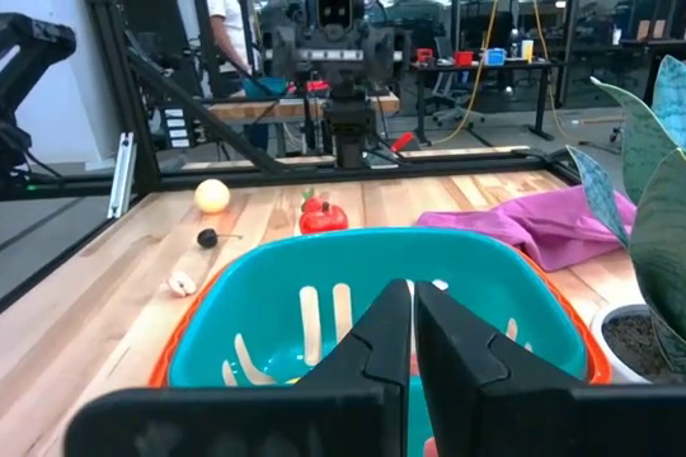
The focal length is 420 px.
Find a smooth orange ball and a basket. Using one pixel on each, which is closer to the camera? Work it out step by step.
Smooth orange ball: at (212, 194), depth: about 62.6 cm
Basket: at (311, 278), depth: about 32.5 cm
Compare the depths: 32.5 < 62.6
Answer: basket
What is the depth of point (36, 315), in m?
0.407
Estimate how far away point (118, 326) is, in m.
0.386
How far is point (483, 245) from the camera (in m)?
0.316
